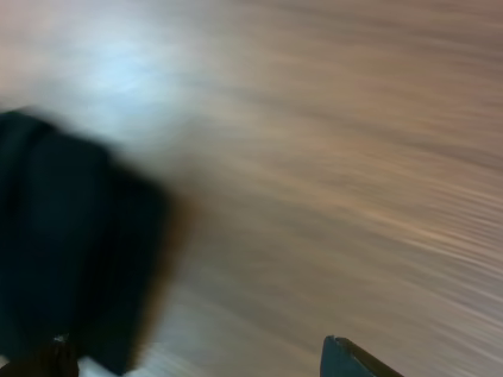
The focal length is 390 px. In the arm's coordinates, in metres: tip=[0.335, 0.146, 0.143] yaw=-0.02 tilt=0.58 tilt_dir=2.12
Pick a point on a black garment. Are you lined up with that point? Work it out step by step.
Black garment: at (31, 220)
Spot straight below the gripper: (281, 280)
Offset right in the picture: about -0.148 m
Offset up in the picture: about 0.036 m
Picture right, in the arm's axes = (cos(yaw), sin(yaw)) = (cos(-0.02), sin(-0.02)) = (1.000, -0.020)
Picture up, in the arm's axes = (-sin(yaw), cos(yaw)) = (0.020, 1.000)
Move = offset right * picture right + offset up * picture up = -0.148 * (1.000, -0.020) + 0.036 * (0.020, 1.000) = (-0.147, 0.039) m
New position = tip + move = (0.335, 0.146) + (-0.147, 0.039) = (0.188, 0.185) m
Length of the move = sqrt((-0.147)^2 + 0.039^2) = 0.152 m
Lined up (within 0.02 m)? 0.152 >= 0.02, so no
